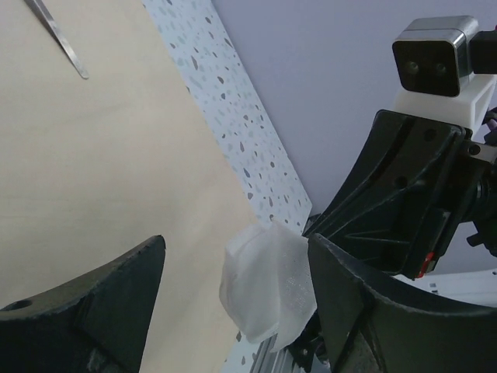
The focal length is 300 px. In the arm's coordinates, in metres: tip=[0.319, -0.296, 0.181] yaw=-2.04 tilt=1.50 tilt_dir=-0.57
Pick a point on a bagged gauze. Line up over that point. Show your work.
Bagged gauze: pixel (266, 291)
Spot straight below the gripper: (227, 242)
Offset right in the image ~ 0.025 m
Offset up in the image ~ -0.020 m
Image right, in the arm's axes = (cos(yaw), sin(yaw)) = (cos(-2.04), sin(-2.04)) = (-0.452, -0.892)
Image up, in the arm's axes = (-sin(yaw), cos(yaw)) = (0.892, -0.452)
Move = offset right * image right + offset up * image up = 0.025 * (-0.452, -0.892) + (-0.020) * (0.892, -0.452) = (-0.029, -0.013) m
Target = tip + move = (0.319, -0.296) + (-0.029, -0.013) = (0.290, -0.309) m
Distance to move = sqrt((-0.029)**2 + (-0.013)**2) = 0.032 m
Lined up before moving (within 0.02 m)? 0.032 >= 0.02, so no
